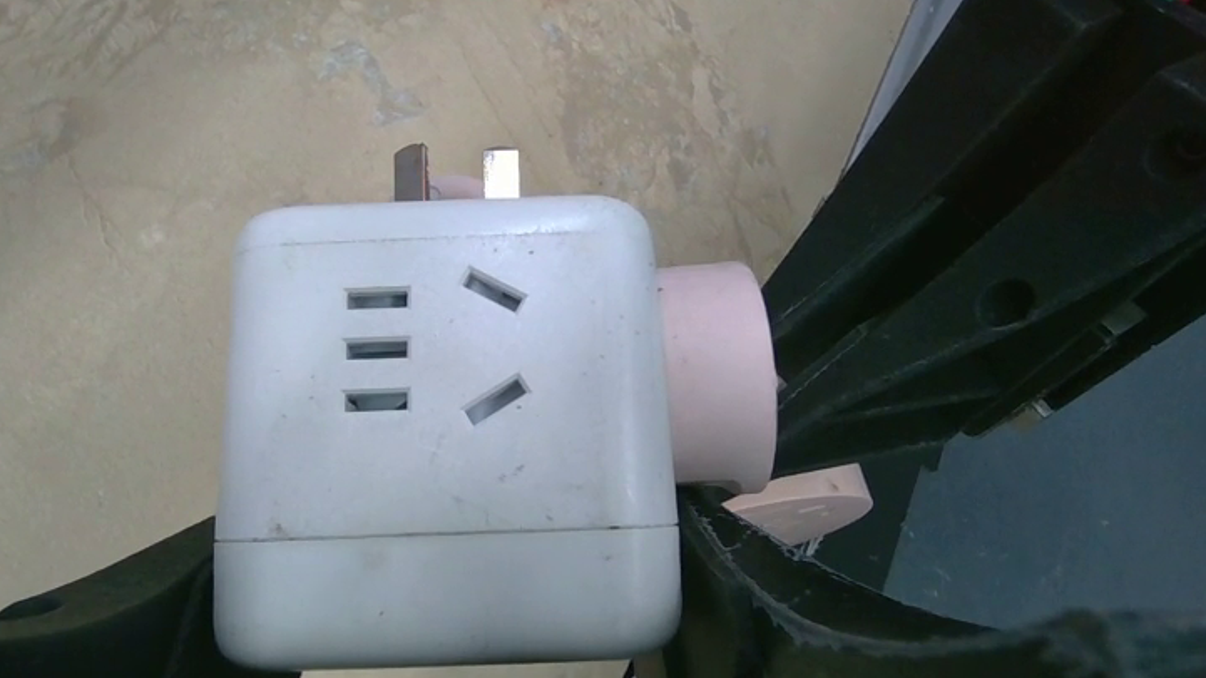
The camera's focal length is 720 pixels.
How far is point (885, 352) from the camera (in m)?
0.142
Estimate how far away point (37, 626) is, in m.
0.065
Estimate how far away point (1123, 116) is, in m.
0.113
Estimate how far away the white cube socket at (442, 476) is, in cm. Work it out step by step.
Actual size ≈ 6.0 cm
Edges: (433, 203), (449, 661)
Apparent size = √((449 − 433)² + (661 − 203)²) = 458 px
Distance = focal length × actual size ÷ apparent size = 720 × 6.0 ÷ 458 = 9.4 cm
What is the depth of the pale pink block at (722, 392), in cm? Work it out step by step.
Actual size ≈ 3.5 cm
Edges: (712, 265), (730, 482)
Apparent size = √((730 − 712)² + (482 − 265)²) = 218 px
Distance = focal length × actual size ÷ apparent size = 720 × 3.5 ÷ 218 = 11.6 cm
